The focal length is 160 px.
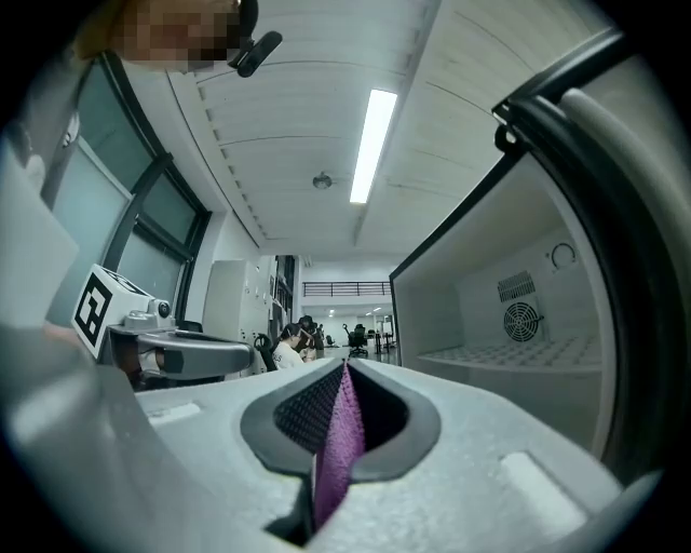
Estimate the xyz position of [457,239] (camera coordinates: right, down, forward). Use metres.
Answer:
(0.169, -0.060, 0.222)

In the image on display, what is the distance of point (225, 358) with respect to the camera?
0.113m

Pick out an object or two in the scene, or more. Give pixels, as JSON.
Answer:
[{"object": "cloth", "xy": [343, 427]}]

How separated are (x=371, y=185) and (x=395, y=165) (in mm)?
515

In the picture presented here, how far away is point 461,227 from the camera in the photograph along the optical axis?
0.196 m

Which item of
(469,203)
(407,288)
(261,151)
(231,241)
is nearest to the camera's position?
(469,203)

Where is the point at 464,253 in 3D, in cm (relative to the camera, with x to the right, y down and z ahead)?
(21.5, -4.6, 26.1)

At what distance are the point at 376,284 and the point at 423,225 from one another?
5.681 feet

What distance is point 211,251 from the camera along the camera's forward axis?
1.523 m

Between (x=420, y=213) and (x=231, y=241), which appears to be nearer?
(x=231, y=241)

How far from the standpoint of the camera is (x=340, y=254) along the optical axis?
3146 millimetres

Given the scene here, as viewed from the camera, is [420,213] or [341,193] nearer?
[341,193]

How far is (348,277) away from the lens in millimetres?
3909

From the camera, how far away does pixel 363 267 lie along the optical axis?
12.827 feet

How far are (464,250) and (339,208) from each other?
2.397 m

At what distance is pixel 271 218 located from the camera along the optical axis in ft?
8.079

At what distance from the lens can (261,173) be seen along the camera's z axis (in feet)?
5.409

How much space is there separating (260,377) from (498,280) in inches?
18.15
